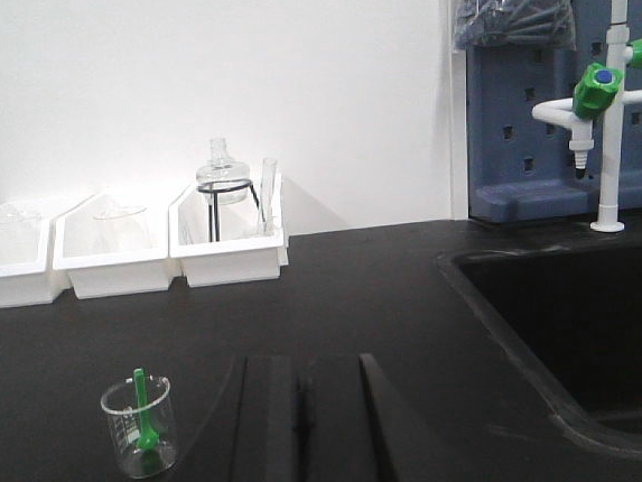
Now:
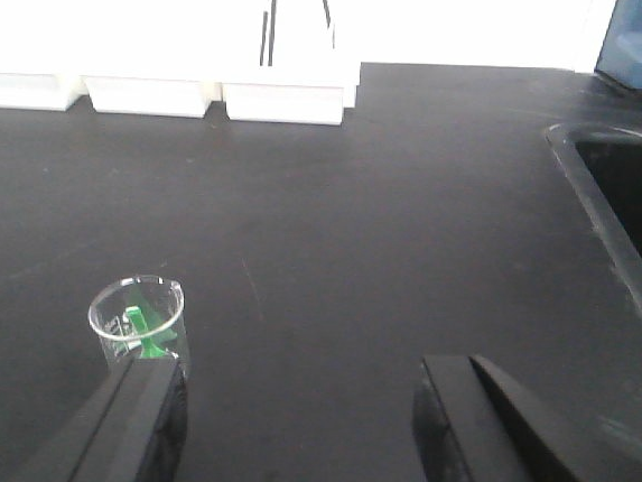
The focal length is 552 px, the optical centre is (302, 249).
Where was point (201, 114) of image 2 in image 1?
[166, 288]
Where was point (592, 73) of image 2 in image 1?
[467, 219]
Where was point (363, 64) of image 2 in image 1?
[291, 237]
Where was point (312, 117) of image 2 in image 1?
[255, 275]
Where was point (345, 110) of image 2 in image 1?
[281, 267]
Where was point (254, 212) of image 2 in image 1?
[217, 344]
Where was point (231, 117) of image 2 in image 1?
[191, 285]
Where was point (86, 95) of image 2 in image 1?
[69, 289]
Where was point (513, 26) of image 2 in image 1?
[400, 194]
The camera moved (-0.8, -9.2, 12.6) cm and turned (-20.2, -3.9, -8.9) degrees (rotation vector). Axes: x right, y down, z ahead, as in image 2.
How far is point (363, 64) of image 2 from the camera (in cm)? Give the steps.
Same point in image 1: (291, 237)
Lens distortion: small
With the camera's turn undone = (291, 237) rotated by (20.2, 3.9, 8.9) degrees = (348, 34)
Shift in y = 34 - 64 = -30 px
Pixels from centre = 34 - 249 = -215 px
Depth = (focal length * move down - pixels from centre * move ahead) / shift = (552 * (-9.2) - (-215) * 12.6) / (-30) = (-5078.4 - (-2709)) / (-30) = -2369.4 / (-30) = 79.0 cm
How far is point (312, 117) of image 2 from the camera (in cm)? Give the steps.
Same point in image 1: (255, 275)
Lens distortion: small
With the camera's turn undone = (255, 275) rotated by (20.2, 3.9, 8.9) degrees = (304, 71)
Shift in y = 71 - 117 = -46 px
Pixels from centre = 71 - 249 = -178 px
Depth = (focal length * move down - pixels from centre * move ahead) / shift = (552 * (-9.2) - (-178) * 12.6) / (-46) = (-5078.4 - (-2242.8)) / (-46) = -2835.6 / (-46) = 61.6 cm
